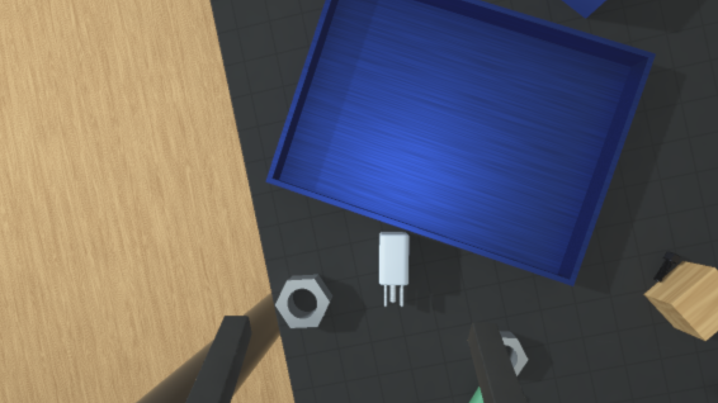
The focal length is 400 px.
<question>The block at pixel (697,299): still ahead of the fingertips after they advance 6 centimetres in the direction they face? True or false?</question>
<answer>true</answer>
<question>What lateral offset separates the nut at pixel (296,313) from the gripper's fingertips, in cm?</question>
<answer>left by 6 centimetres</answer>
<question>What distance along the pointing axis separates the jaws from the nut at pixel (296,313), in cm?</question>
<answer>approximately 13 centimetres</answer>
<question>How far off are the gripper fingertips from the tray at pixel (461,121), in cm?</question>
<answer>approximately 23 centimetres</answer>
